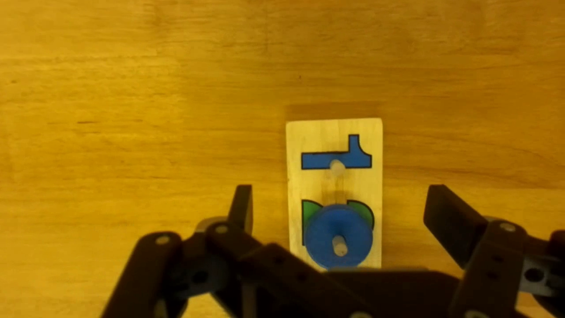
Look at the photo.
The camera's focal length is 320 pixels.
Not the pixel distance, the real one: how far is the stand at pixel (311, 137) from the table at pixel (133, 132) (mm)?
About 108 mm.
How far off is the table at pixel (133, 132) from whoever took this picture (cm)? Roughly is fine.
It's 20 cm away.
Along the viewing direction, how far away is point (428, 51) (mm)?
I'd estimate 181 mm.
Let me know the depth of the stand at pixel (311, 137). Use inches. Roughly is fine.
7 in, roughly.
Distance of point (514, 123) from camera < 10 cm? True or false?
false
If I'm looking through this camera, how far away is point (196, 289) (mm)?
The depth is 112 mm.
